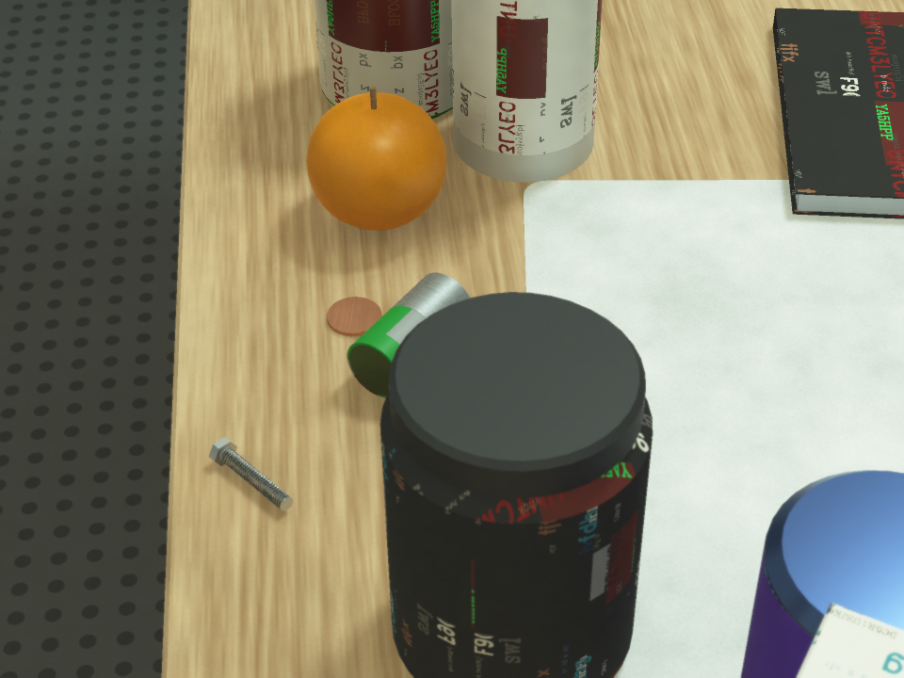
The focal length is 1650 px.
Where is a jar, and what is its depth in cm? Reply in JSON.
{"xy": [515, 490], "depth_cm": 45.4}
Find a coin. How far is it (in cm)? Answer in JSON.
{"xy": [353, 315], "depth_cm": 67.1}
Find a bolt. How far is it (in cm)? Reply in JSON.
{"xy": [249, 473], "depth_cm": 60.1}
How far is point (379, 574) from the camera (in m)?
0.574
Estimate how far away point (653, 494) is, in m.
0.600
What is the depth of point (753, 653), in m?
0.443
